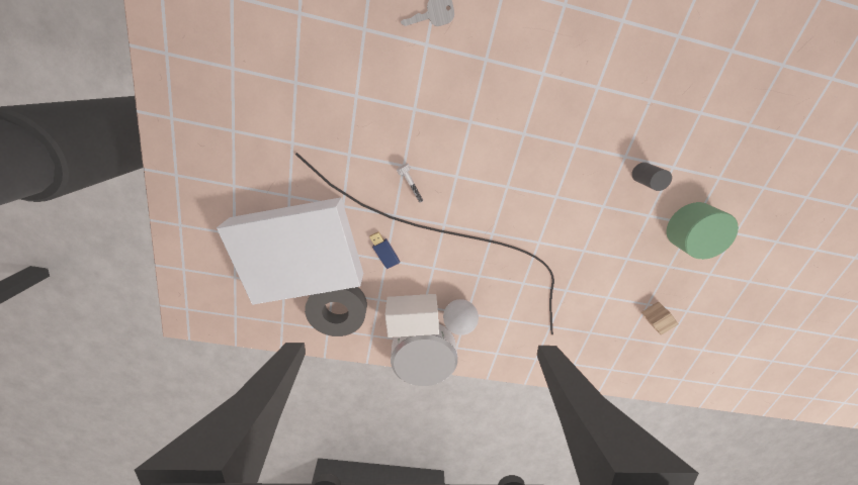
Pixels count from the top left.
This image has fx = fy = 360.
left/right distance from the fingertips to the ball
1: left: 41 millimetres
2: right: 41 millimetres
2
Estimate how far the plug sits to the left or right of the gripper tips.
1: left: 47 millimetres
2: right: 47 millimetres
1
How far are the fingers' ends from the bolt?
1: 272 millimetres
2: 409 millimetres
1
Determine if the end effector, advanced 100 millimetres along its pointing direction, would still be short of the key.
1: Yes
2: No
1
Robot self-check: advance 610 millimetres in gripper direction; still short of the roll of tape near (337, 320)?
1: Yes
2: No
2
The key: lateral and vertical shift needed to align the TCP?
1: right: 10 millimetres / down: 145 millimetres
2: right: 10 millimetres / up: 145 millimetres
2
Distance from the end of the fingers to the box near (292, 251), please.
1: 296 millimetres
2: 158 millimetres
1
